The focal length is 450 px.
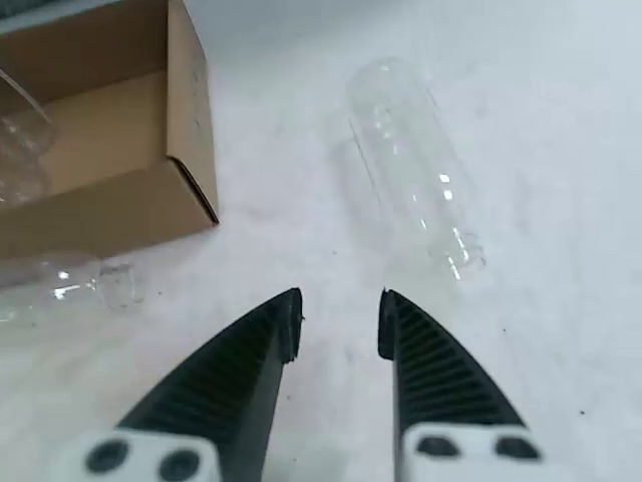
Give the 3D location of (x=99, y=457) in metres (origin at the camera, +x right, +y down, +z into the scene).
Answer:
(-0.037, 0.035, 0.073)

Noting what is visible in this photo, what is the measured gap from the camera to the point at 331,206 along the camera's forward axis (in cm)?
23.0

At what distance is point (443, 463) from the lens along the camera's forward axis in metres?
0.073

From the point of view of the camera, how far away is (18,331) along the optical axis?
217 mm

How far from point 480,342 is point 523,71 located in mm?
165

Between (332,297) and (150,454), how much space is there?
0.135m

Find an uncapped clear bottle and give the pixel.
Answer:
(416, 162)

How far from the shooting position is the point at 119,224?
8.35 inches

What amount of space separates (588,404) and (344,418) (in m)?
0.091

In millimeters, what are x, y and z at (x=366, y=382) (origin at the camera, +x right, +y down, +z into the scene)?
(15, 57, 183)

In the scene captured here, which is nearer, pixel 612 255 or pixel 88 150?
pixel 612 255

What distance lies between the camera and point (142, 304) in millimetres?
215

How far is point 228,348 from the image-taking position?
4.19 inches

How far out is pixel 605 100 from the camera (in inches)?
9.51

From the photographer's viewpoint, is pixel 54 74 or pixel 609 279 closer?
pixel 609 279

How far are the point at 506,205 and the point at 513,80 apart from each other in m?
0.087

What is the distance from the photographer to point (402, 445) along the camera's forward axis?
0.078m
